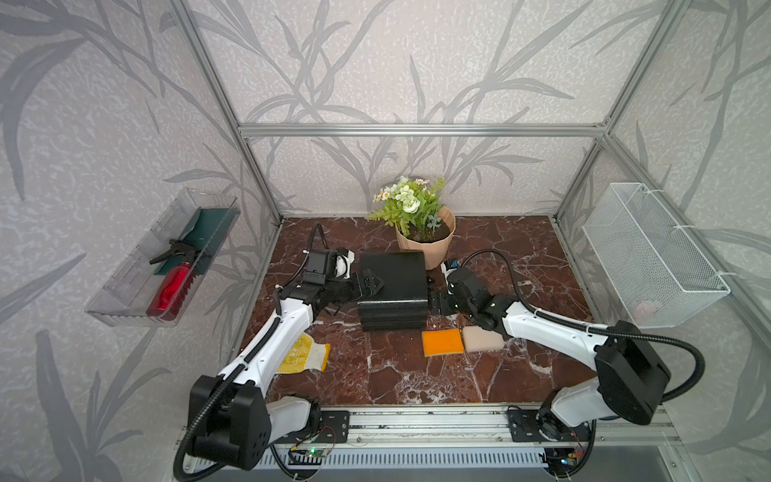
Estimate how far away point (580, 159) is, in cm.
107.0
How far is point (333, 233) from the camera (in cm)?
117.9
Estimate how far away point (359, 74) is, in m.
0.85
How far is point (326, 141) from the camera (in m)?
1.01
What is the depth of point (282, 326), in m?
0.51
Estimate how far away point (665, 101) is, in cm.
77.5
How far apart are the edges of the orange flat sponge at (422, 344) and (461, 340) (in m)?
0.12
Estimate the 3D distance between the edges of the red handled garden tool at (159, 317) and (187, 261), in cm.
13.3
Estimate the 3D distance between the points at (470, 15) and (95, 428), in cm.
119.6
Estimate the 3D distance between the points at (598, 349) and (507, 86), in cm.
75.7
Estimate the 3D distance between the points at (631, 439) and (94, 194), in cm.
128.3
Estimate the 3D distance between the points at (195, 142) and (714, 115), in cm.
126.0
